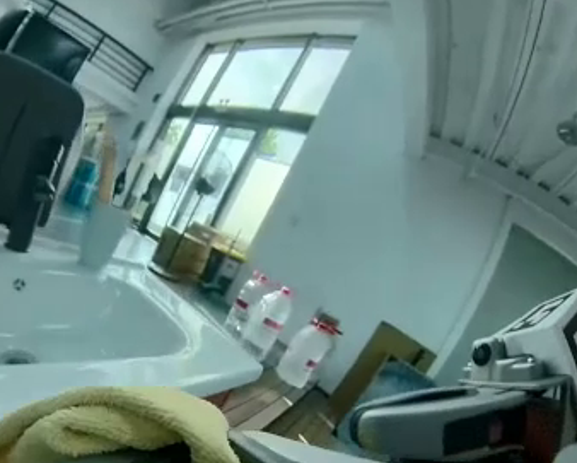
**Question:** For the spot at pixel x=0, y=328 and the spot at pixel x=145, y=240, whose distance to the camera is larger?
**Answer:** The spot at pixel x=145, y=240.

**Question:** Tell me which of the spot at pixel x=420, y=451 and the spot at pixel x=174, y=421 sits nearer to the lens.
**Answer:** The spot at pixel x=174, y=421.

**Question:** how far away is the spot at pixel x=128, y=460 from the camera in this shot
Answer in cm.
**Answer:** Around 4.7 cm.

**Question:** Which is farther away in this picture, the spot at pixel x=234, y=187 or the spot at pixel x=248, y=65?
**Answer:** The spot at pixel x=248, y=65.

